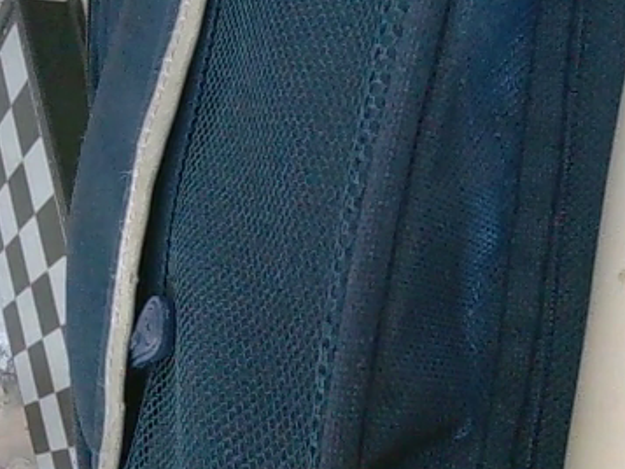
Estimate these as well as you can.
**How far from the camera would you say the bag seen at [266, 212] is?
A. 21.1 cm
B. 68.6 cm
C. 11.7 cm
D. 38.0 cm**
C

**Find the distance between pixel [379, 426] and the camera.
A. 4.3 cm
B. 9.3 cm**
B

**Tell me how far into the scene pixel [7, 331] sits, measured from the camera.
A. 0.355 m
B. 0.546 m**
B

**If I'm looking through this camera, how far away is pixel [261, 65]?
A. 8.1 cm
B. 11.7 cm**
B

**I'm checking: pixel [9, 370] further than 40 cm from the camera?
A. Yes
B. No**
A

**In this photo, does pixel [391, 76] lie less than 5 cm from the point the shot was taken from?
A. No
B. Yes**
A

